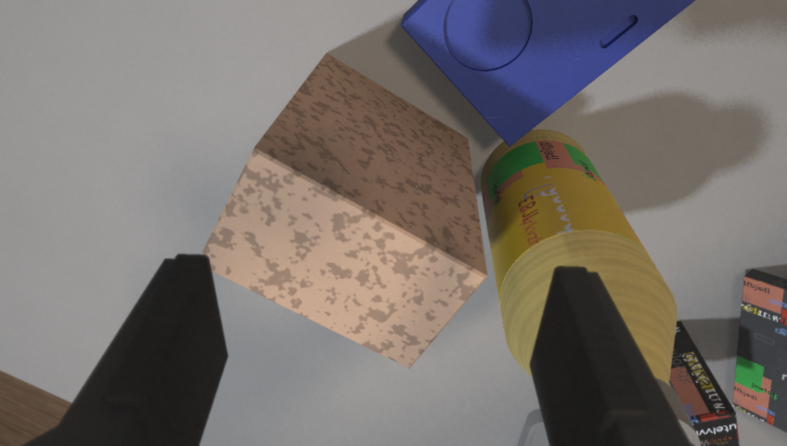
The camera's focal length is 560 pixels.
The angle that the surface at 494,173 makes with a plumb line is 0°.
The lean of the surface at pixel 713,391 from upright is 0°.
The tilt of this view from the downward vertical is 29°.
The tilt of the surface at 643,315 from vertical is 24°.
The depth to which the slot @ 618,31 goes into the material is 0.4 cm.
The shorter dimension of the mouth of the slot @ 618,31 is 0.4 cm.
